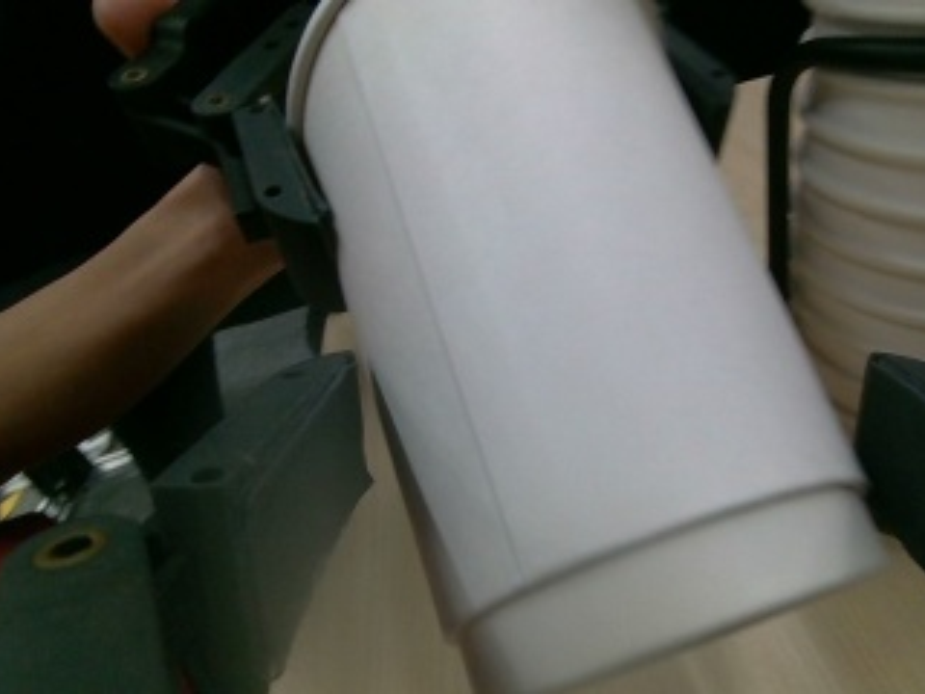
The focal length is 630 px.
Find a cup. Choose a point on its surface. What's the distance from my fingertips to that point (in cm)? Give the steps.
Where the fingertips would meet: at (600, 382), depth ~ 11.2 cm
Cup: at (576, 333), depth ~ 8.5 cm
Forward = object depth - fingertip depth = 8.5 - 11.2 = -2.7 cm
Right of the fingertips ~ -0.5 cm
Down from the fingertips ~ -0.8 cm
Total distance = sqrt(forward**2 + right**2 + down**2) = sqrt((-2.7)**2 + (-0.5)**2 + (-0.8)**2) = 2.9 cm
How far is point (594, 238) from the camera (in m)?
0.09
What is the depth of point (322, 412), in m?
0.08
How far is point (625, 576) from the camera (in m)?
0.07
